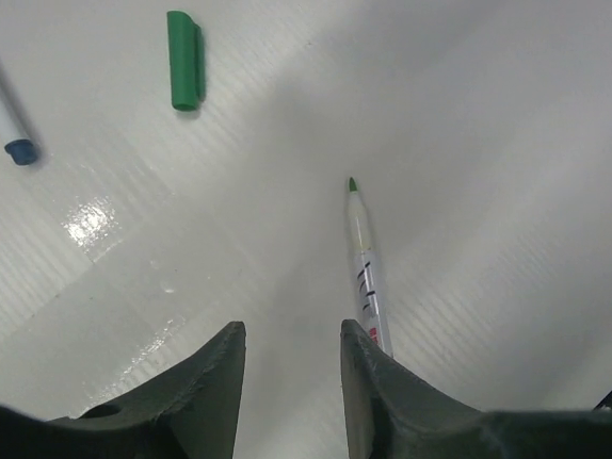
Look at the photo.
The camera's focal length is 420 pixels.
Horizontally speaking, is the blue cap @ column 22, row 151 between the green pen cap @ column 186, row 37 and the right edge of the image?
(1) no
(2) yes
(1)
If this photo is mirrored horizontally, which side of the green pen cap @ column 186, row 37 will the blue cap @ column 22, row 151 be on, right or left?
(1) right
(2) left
(1)
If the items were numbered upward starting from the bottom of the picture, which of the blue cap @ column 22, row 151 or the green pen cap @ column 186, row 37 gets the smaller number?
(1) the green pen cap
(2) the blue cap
(2)
